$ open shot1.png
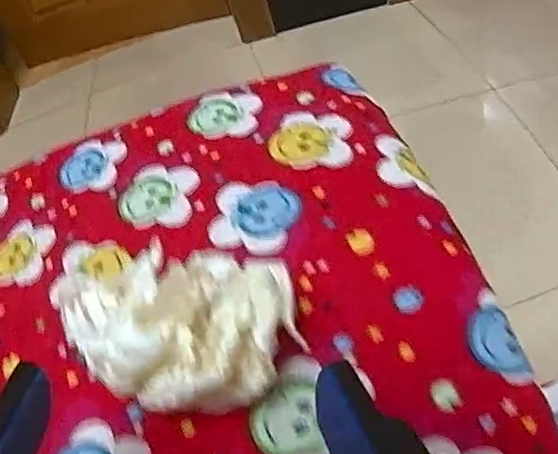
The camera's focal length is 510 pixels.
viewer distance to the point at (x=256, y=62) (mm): 1310
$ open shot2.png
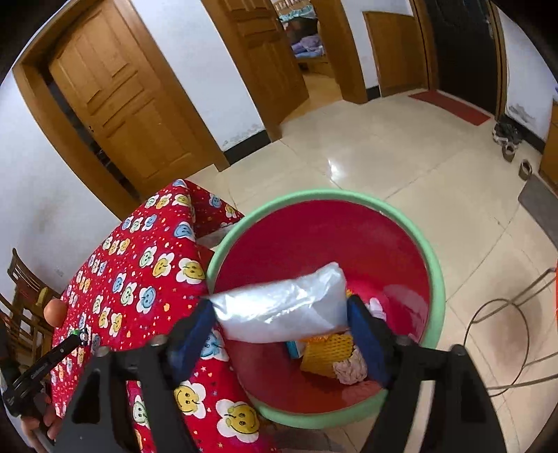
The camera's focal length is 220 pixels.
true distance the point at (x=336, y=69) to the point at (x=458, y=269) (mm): 1923
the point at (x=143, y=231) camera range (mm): 312
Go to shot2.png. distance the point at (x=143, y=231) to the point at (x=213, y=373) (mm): 274
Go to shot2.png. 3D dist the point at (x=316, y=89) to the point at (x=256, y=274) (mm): 2560
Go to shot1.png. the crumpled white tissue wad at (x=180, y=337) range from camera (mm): 130
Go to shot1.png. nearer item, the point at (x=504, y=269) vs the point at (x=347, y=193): point at (x=347, y=193)
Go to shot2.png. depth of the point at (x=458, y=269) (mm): 565
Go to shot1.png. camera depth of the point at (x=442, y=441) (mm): 134
